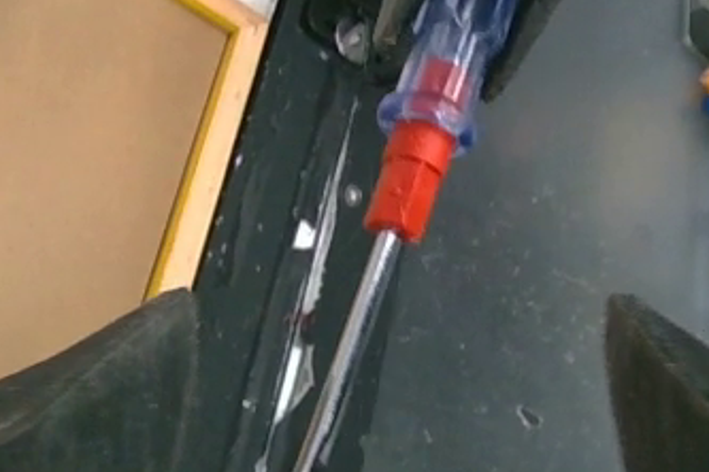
**Question:** How far do I need to slide sideways to line up with the screwdriver? Give it in centimetres.
**Answer:** Right by 1.2 centimeters

**Question:** After a 10 centimeters push forward along its pointing axis, is the end effector still shy of the screwdriver?
**Answer:** No

